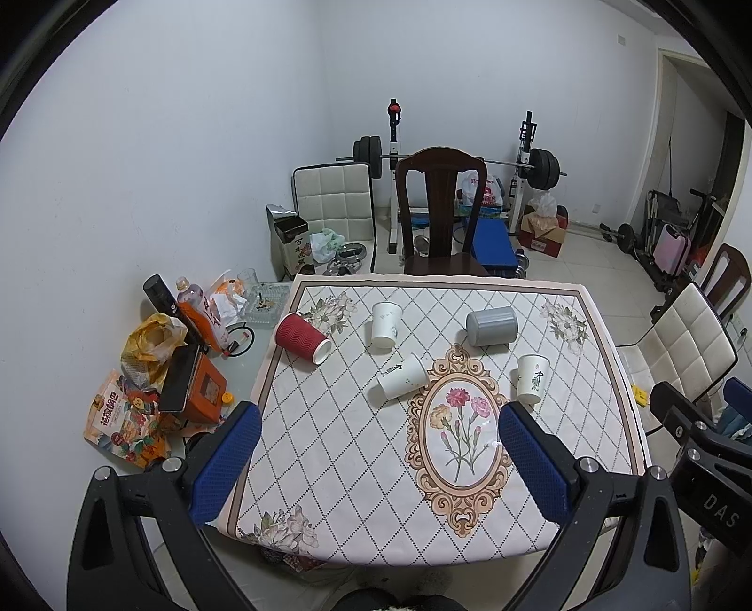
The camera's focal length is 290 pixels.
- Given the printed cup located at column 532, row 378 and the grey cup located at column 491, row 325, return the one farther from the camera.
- The farther one is the grey cup.
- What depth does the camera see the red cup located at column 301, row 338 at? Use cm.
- 53.8 cm, roughly.
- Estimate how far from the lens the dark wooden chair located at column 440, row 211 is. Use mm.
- Approximately 1141 mm.
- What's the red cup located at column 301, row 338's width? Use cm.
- I'd put it at 7.0 cm.
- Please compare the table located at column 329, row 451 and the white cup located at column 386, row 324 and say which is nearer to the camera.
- That's the table.
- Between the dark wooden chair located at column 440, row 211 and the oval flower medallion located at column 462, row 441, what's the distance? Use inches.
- About 38.0 in, straight-line.
